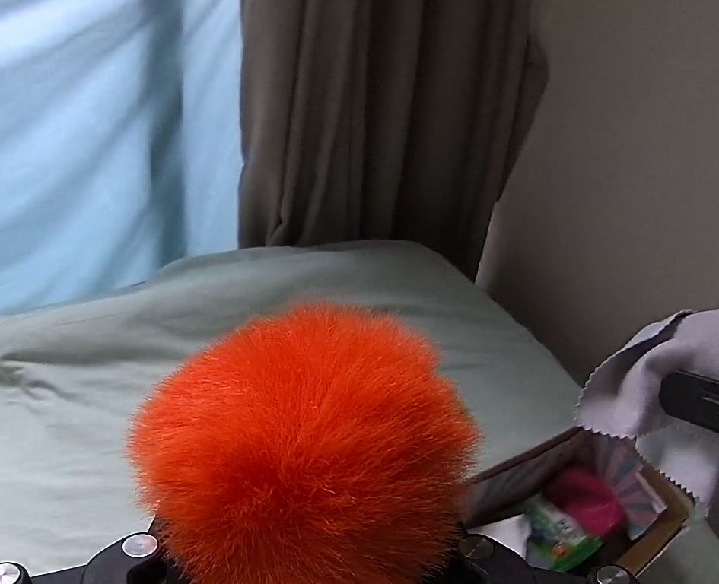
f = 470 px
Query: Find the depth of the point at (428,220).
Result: 103.2 cm
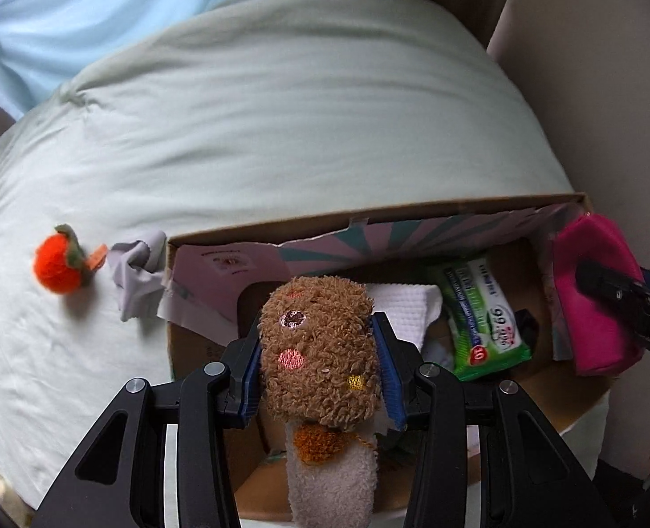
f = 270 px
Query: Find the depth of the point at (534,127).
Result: 27.9 cm
